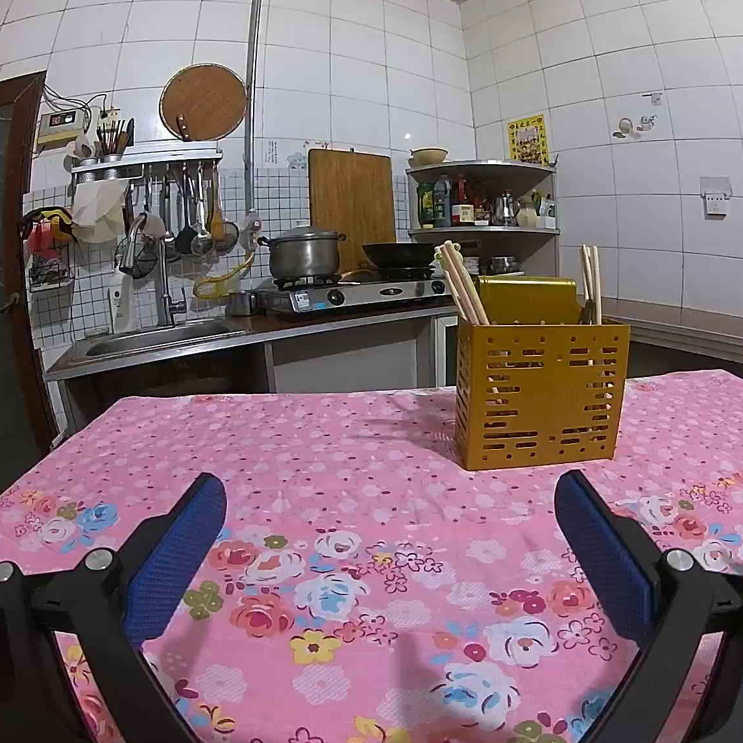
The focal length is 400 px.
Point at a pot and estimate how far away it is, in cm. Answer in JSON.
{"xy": [303, 254], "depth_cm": 125.3}
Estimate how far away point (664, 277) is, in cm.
141.0
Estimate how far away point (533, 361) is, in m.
0.321
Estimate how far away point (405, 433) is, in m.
0.419
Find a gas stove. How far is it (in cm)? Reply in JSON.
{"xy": [346, 294], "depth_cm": 123.8}
